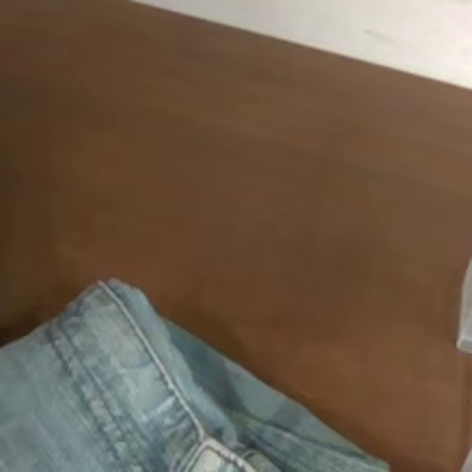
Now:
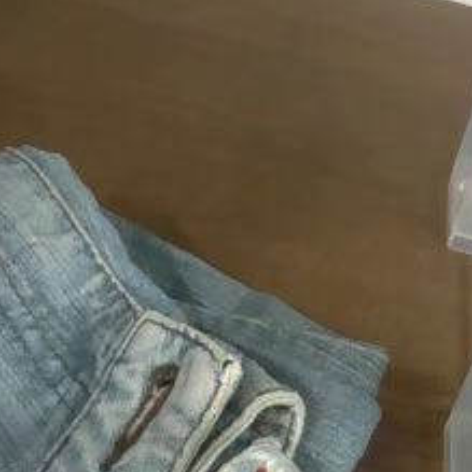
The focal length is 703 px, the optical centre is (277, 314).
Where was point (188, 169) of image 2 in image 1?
[240, 274]
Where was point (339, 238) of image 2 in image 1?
[364, 339]
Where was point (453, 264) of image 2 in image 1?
[461, 362]
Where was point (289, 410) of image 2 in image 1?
out of view
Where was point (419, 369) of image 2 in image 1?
[424, 459]
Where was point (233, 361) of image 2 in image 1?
out of view
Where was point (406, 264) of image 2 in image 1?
[420, 363]
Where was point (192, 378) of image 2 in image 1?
out of view
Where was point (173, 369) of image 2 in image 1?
out of view
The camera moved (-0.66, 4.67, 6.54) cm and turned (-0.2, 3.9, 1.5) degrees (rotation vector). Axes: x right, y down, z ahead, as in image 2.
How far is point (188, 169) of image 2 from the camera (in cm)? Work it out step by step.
Same point in image 1: (240, 274)
Lens distortion: small
Corrected for the turn = (240, 274) rotated by (0.2, -3.9, -1.5) degrees = (191, 273)
Shift in y = 273 - 169 = 104 px
Pixels from centre = 273 - 314 = -41 px
Depth = (focal length · move down - pixels from centre · move ahead) / shift = (703 · 4.67 - (-41) · 6.54) / 104 = (3283.01 - (-268.14)) / 104 = 3551.15 / 104 = 34.1 cm
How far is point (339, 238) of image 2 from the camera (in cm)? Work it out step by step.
Same point in image 1: (364, 339)
Lens distortion: small
Corrected for the turn = (364, 339) rotated by (0.2, -3.9, -1.5) degrees = (316, 335)
Shift in y = 335 - 238 = 97 px
Pixels from centre = 335 - 314 = 21 px
Depth = (focal length · move down - pixels from centre · move ahead) / shift = (703 · 4.67 - 21 · 6.54) / 97 = (3283.01 - 137.34) / 97 = 3145.67 / 97 = 32.4 cm
